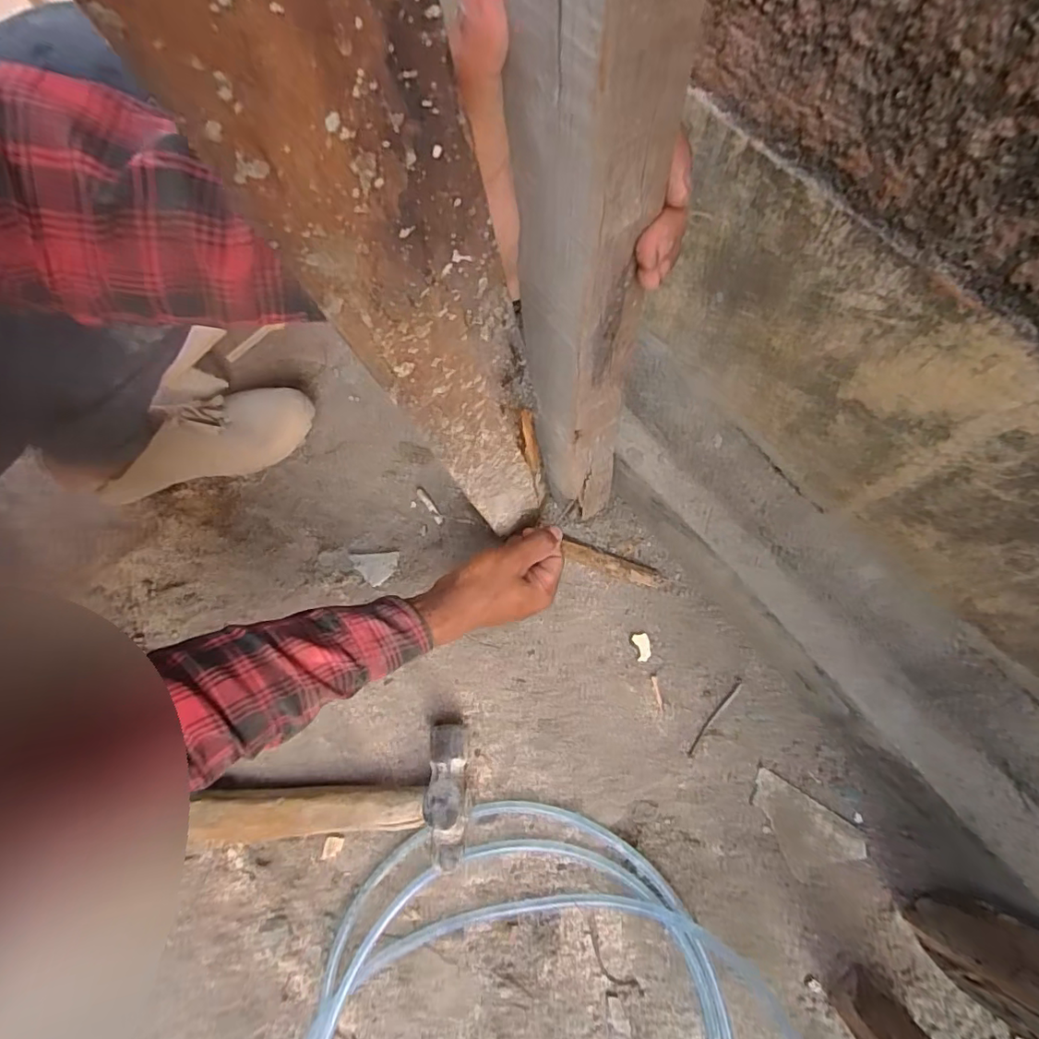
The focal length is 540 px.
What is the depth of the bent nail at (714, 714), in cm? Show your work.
Endpoints: (741, 680), (687, 755)
Actual size ≈ 8.3 cm
Size in the image = sqrt((741 - 687)^2 + (755 - 680)^2) = 92 px
Depth = focal length * actual size / size in the image = 540 * 8.3 / 92 = 48.7 cm
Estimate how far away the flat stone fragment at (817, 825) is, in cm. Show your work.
Endpoints: (753, 786), (867, 860)
Actual size ≈ 11.8 cm
Size in the image = sqrt((867 - 753)^2 + (860 - 786)^2) = 136 px
Depth = focal length * actual size / size in the image = 540 * 11.8 / 136 = 46.9 cm
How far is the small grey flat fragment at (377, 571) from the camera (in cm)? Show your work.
Endpoints: (348, 558), (399, 558)
Actual size ≈ 5.1 cm
Size in the image = 399 - 348 = 51 px
Depth = focal length * actual size / size in the image = 540 * 5.1 / 51 = 54.0 cm
